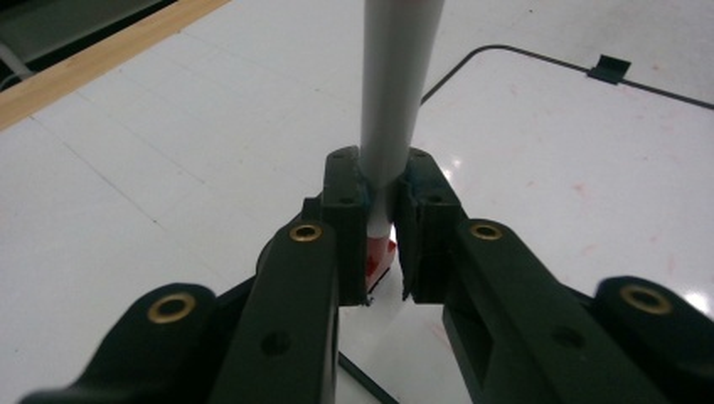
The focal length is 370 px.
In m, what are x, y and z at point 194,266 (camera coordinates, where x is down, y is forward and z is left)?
(0.028, 0.161, 0.072)

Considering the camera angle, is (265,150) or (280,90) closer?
(265,150)

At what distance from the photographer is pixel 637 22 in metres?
0.238

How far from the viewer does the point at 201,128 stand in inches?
8.58

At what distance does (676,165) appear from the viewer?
0.533ft

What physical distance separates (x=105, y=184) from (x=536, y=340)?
0.221 metres

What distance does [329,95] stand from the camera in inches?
8.84

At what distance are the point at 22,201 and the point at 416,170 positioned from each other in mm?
220

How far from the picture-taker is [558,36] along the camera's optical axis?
237 millimetres

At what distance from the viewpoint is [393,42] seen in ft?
0.227

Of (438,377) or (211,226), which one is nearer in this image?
(438,377)

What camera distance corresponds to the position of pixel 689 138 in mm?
171

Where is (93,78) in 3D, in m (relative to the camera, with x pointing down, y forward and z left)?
(-0.098, 0.285, 0.208)

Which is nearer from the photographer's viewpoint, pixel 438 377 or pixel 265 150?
pixel 438 377

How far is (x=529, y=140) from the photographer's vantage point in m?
0.180

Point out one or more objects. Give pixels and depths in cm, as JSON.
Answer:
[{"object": "grey marker", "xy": [396, 93], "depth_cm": 7.8}]

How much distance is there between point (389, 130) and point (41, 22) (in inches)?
63.40
